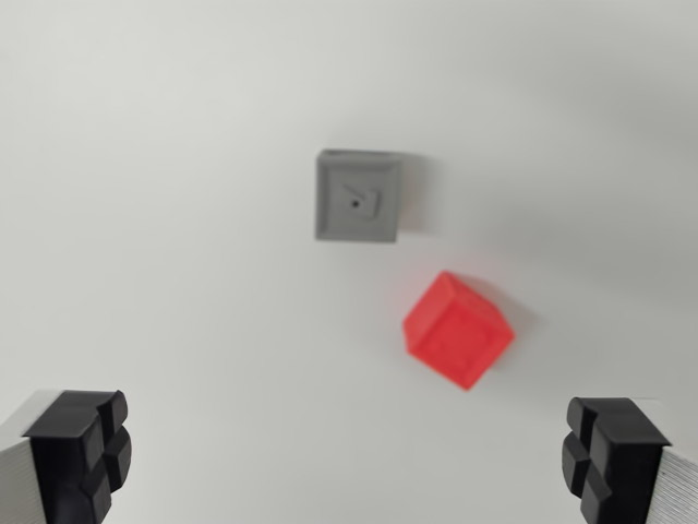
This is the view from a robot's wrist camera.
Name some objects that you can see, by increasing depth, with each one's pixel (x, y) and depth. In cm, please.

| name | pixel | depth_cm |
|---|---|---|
| gray cube | [358, 199] | 35.7 |
| red cube | [454, 330] | 38.2 |

